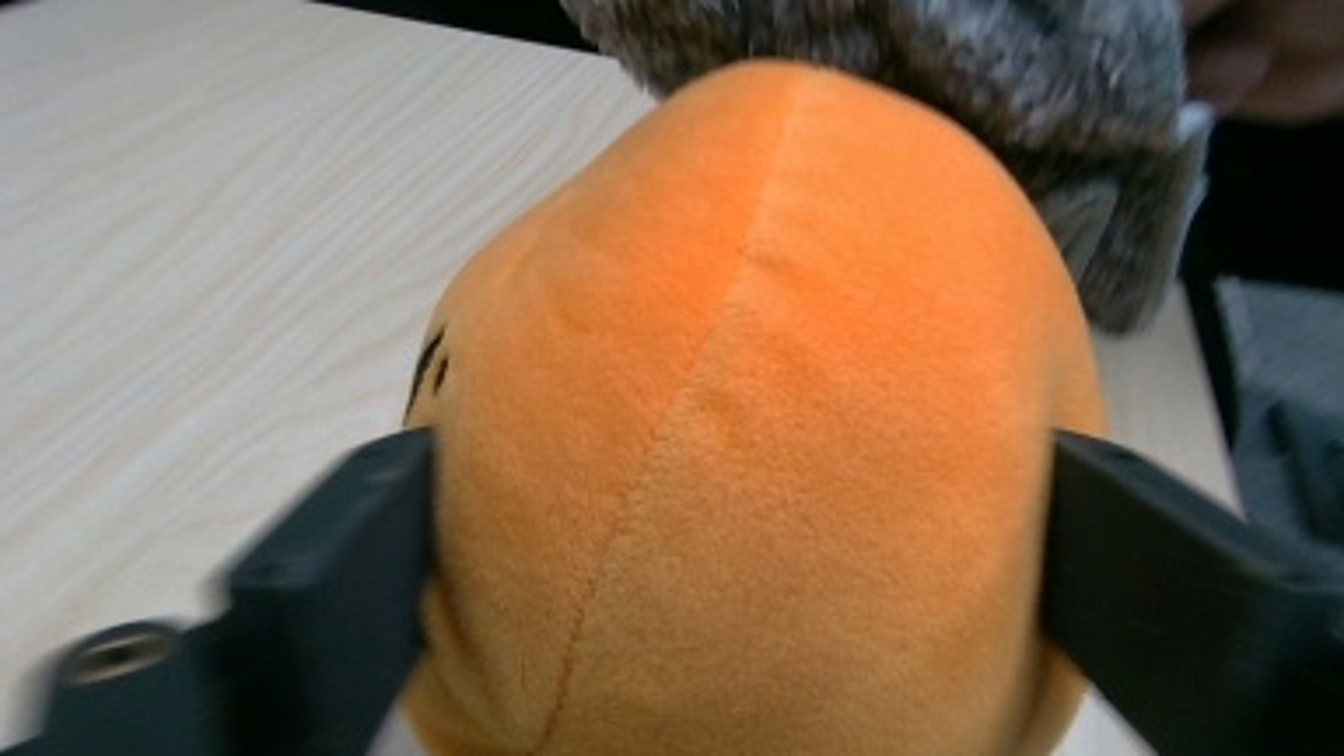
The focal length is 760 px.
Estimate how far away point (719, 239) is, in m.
0.073
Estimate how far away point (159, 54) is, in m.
0.383
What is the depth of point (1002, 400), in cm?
7.7
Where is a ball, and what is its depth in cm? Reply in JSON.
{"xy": [747, 456], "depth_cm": 6.9}
